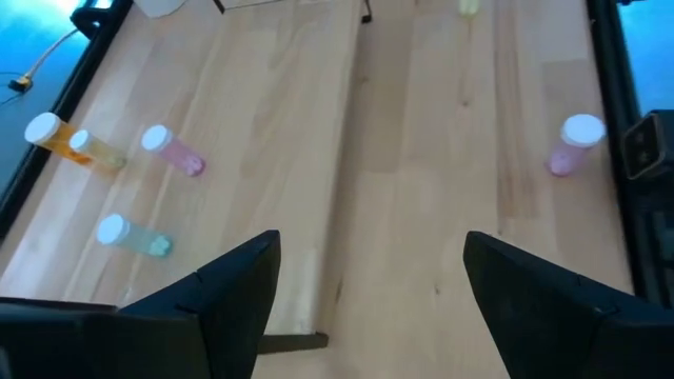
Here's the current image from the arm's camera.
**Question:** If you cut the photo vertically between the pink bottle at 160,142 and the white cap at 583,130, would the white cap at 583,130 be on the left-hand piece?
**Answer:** no

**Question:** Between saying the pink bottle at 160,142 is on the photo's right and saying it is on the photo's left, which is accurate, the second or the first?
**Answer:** the second

